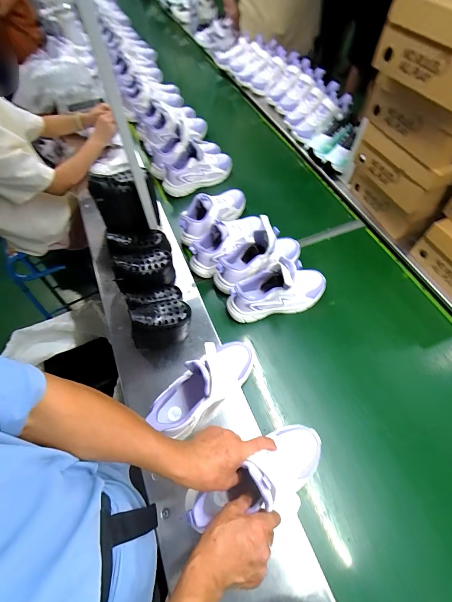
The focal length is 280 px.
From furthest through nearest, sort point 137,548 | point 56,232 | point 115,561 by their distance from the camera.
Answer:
point 56,232 > point 137,548 > point 115,561

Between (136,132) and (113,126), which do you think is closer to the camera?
(113,126)

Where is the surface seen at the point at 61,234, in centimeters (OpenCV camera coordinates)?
(-63.0, -25.5, 106.8)

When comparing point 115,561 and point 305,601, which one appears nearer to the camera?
point 115,561

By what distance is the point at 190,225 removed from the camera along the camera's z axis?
2.527ft

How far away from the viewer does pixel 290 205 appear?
45.30 inches

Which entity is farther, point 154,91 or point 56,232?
point 154,91

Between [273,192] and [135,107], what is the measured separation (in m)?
0.669

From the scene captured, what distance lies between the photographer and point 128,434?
34.8 centimetres

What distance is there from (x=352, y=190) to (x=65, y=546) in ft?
3.364

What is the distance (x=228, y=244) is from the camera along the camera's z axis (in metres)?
0.733

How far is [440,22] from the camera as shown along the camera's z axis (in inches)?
18.30

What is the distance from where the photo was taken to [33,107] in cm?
119.5

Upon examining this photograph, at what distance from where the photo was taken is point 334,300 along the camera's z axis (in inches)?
28.86

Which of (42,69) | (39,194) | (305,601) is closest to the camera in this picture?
(305,601)

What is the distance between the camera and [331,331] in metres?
0.708

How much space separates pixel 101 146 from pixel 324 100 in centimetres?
82.0

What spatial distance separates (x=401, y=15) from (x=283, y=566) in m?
0.966

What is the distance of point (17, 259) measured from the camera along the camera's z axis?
1.142m

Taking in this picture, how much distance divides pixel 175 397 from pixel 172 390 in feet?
0.212

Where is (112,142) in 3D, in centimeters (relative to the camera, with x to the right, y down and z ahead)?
(-41.2, -57.9, 101.3)

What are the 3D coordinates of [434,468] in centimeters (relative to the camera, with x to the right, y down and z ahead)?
(45.2, 36.3, 60.5)

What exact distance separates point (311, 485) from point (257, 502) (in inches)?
6.52
